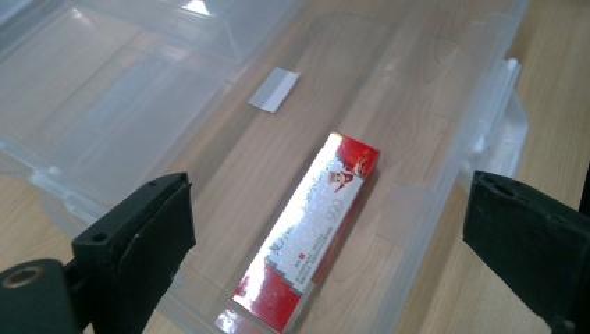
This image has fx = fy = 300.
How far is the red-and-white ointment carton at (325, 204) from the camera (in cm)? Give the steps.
Physical span ≈ 14.1 cm
Endpoints: (258, 317), (363, 143)
Apparent span = √((363 - 258)² + (317 - 143)²) = 203 px
Depth = focal length × physical span / apparent span = 300 × 14.1 / 203 = 20.8 cm
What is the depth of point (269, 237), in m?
0.205
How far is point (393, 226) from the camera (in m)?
0.226
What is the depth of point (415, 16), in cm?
32.3
